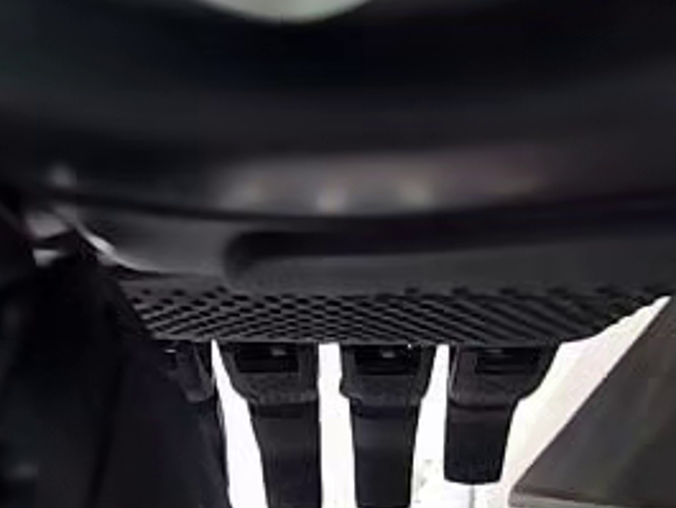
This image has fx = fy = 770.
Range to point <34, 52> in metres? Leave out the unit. 0.053
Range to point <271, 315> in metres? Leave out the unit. 0.094
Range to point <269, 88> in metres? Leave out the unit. 0.055
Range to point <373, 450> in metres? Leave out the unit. 0.156
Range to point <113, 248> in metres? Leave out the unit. 0.065
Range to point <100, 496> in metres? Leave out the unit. 0.057
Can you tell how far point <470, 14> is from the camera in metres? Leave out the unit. 0.053
